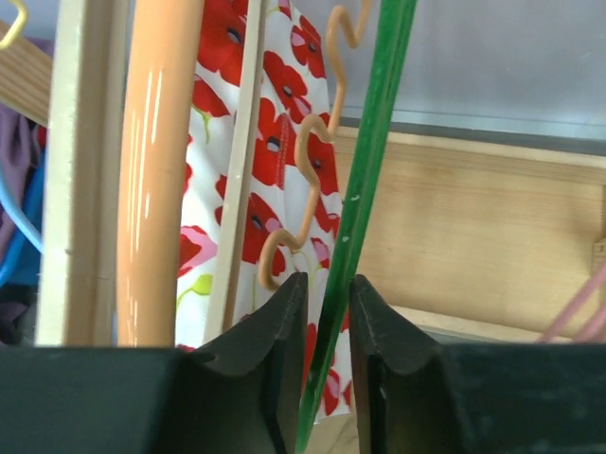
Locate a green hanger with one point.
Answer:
[361,189]

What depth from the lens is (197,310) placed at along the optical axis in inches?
7.37

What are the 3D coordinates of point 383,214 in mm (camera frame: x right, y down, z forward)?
(111, -17, 550)

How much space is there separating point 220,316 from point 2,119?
49.6 cm

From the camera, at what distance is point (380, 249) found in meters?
0.536

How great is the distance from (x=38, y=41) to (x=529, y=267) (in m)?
0.736

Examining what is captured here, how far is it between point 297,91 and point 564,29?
0.975 feet

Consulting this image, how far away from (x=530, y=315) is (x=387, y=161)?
271 mm

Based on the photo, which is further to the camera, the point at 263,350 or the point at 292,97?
the point at 292,97

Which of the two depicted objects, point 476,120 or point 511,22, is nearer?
point 511,22

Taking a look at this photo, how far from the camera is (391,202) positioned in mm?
552

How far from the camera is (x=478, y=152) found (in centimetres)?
50.9

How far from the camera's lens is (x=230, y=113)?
0.759 ft

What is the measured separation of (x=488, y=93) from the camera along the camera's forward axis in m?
0.531

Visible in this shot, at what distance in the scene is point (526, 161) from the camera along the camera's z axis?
49.7 centimetres

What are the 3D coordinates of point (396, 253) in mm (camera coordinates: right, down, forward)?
(123, 36, 530)

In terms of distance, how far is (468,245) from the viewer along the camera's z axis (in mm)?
512

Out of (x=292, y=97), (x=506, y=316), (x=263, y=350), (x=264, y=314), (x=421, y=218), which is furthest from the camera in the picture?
(x=421, y=218)
